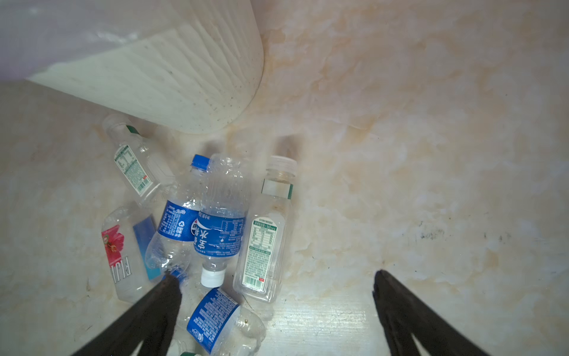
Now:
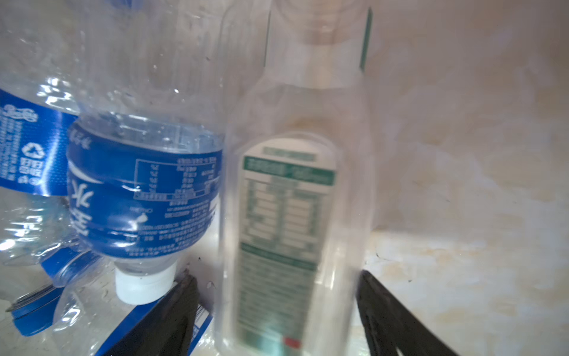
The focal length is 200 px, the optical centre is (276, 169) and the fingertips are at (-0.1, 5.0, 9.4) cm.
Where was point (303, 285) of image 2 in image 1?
[266, 259]
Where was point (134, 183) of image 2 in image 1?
[220, 228]
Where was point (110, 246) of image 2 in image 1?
[212, 251]
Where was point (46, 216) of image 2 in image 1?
[176, 251]
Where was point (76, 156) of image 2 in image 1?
[204, 222]
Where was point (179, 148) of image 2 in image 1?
[233, 216]
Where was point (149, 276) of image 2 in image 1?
[216, 271]
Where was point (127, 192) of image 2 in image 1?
[218, 231]
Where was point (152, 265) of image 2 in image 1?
[218, 267]
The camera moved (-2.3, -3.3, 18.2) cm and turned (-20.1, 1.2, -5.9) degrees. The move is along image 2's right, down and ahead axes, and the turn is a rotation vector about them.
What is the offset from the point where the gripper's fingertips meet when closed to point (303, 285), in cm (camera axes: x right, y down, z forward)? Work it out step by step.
In image 1: (266, 259)
Lens distortion: small
Without the rotation = (266, 259) rotated by (20.1, -1.2, 5.9) degrees = (258, 182)
Parallax in y = 182 - 285 = -103 px
Pixels from centre = 182 - 169 = 13 px
Depth = (focal length × move down - pixels from centre × move ahead) / parallax = (200 × (-3.3) - 13 × 18.2) / (-103) = (-660 - 236.6) / (-103) = -896.6 / (-103) = 8.7 cm
Right of the camera ≈ 1.2 cm
Down from the camera ≈ 4.7 cm
From the fingertips = (right, down, depth) - fingertips = (1.2, 4.7, 8.7) - (-0.1, 5.0, 9.4) = (1.3, -0.3, -0.7) cm
Between the fingers? yes
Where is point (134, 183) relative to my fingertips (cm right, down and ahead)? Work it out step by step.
In image 1: (220, 228)
Lens distortion: small
Without the rotation = (220, 228) rotated by (20.1, -1.2, 5.9) degrees = (215, 150)
Parallax in x = 215 - 134 = 81 px
Pixels from centre = 215 - 276 = -61 px
Depth = (focal length × move right - pixels from centre × move ahead) / parallax = (200 × (-2.3) - (-61) × 18.2) / 81 = (-460 - (-1110.2)) / 81 = 650.2 / 81 = 8.0 cm
Right of the camera = (x - centre x) × depth / focal length = (134 - 276) × 8.0 / 200 = -5.7 cm
Down from the camera = (y - centre y) × depth / focal length = (183 - 169) × 8.0 / 200 = 0.6 cm
From the fingertips = (right, down, depth) - fingertips = (-5.7, 0.6, 8.0) - (-0.1, 5.0, 9.4) = (-5.6, -4.4, -1.4) cm
Between the fingers? no
